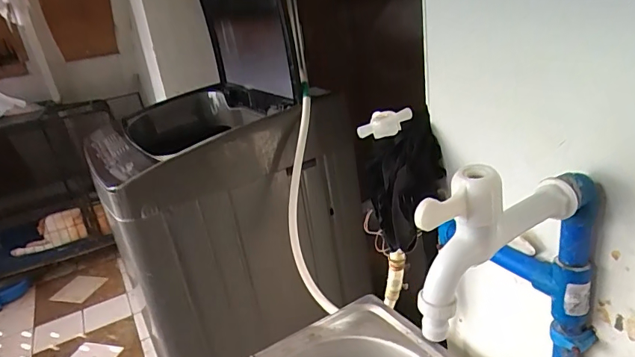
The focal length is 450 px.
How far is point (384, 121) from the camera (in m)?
0.504
